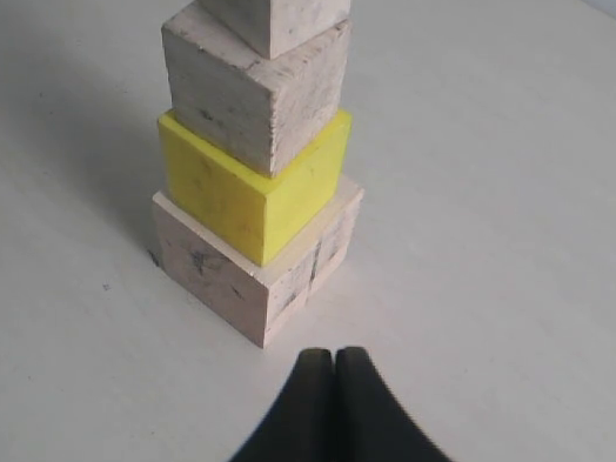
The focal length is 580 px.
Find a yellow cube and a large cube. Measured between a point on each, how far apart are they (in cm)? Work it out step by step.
Yellow cube: pixel (255, 212), depth ≈ 24.3 cm
Large cube: pixel (259, 108), depth ≈ 20.3 cm
Difference in the image plane ≈ 3.6 cm
Depth difference = 24.3 − 20.3 = 4.0 cm
Straight-line distance = √(difference in the image plane² + depth difference²) = √(3.6² + 4.0²) = 5.4 cm
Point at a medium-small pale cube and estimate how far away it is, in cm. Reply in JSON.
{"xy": [253, 296], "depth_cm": 29.2}
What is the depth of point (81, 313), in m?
0.34
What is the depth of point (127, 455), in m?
0.30
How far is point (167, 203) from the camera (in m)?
0.29
